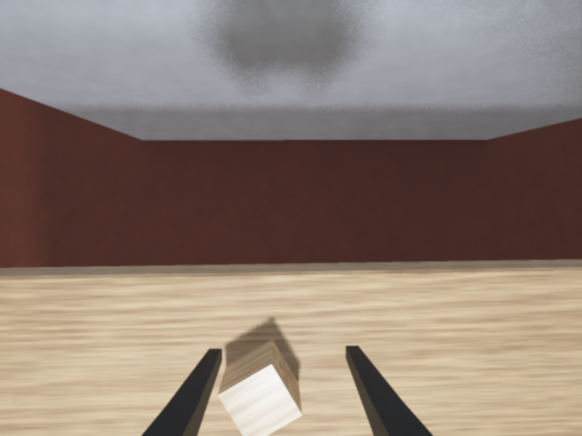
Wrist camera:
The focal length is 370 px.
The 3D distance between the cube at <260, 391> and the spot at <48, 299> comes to 149 mm.
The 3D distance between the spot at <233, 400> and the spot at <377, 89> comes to 475 mm.
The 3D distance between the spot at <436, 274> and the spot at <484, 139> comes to 1043 mm.
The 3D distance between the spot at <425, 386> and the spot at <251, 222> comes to 901 mm.
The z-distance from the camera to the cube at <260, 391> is 212 mm.
